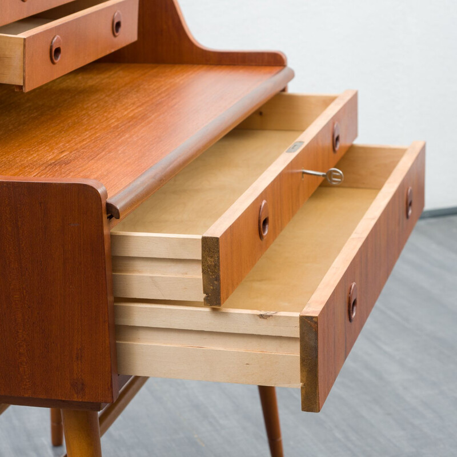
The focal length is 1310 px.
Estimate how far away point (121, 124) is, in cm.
155.8
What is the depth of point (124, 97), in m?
1.69
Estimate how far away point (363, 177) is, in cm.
192.7
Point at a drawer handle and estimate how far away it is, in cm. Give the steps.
Pixel: (352, 301)
Opposite edges: (351, 321), (353, 282)
Apparent span = sqrt((353 - 351)^2 + (321 - 282)^2) = 39 px
True span: about 4.3 cm
Distance from the camera = focal length * true span / apparent span = 1310 * 4.3 / 39 = 144.4 cm
